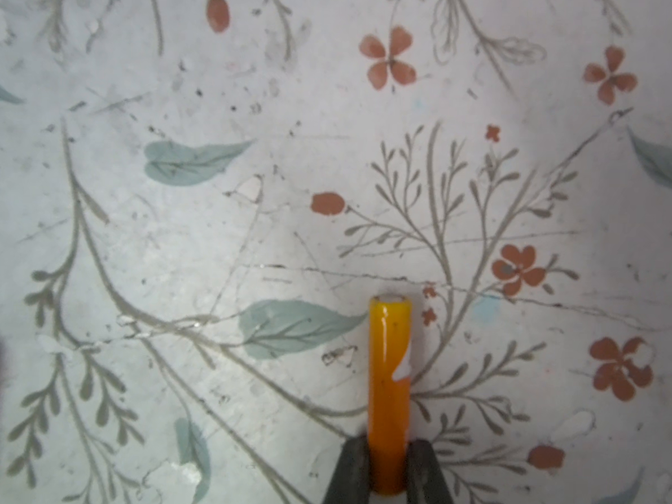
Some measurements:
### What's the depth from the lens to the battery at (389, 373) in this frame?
0.088 meters

